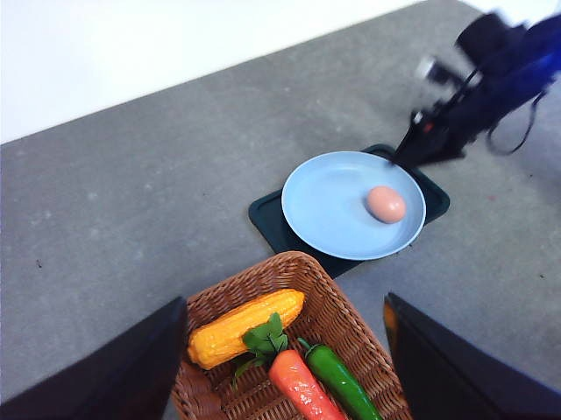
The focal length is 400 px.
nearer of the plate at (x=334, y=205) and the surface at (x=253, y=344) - the surface at (x=253, y=344)
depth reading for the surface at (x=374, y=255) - 523mm
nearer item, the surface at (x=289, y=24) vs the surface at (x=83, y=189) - the surface at (x=83, y=189)
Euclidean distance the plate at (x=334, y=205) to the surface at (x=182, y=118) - 337mm
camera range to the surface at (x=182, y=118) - 732mm
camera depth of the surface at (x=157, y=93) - 781mm
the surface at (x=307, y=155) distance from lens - 672mm
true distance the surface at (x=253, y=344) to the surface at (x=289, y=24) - 699mm
